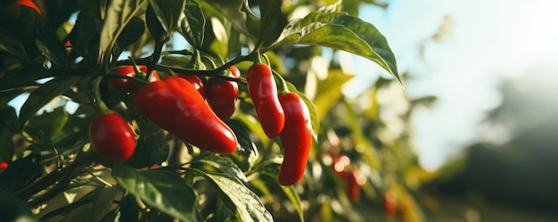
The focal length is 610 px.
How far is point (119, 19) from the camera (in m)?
0.371
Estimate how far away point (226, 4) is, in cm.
49.0
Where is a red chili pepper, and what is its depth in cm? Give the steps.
Location: (184, 114)
Opposite edges: (143, 87), (235, 148)
Size in pixels = √((235 − 143)² + (148 − 87)²) = 110 px
True size ≈ 6.9 cm
Depth = focal length × true size / size in pixels = 610 × 6.9 / 110 = 38.3 cm
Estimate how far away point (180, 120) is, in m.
0.382
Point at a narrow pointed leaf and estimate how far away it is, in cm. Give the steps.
Location: (45, 96)
Opposite edges: (20, 115), (73, 77)
Size in pixels = √((73 − 20)² + (115 − 77)²) = 65 px
True size ≈ 4.2 cm
Depth = focal length × true size / size in pixels = 610 × 4.2 / 65 = 39.4 cm
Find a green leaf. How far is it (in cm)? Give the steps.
Location: (340, 37)
Opposite edges: (289, 25), (390, 50)
Size in pixels = √((390 − 289)² + (50 − 25)²) = 104 px
True size ≈ 7.4 cm
Depth = focal length × true size / size in pixels = 610 × 7.4 / 104 = 43.4 cm
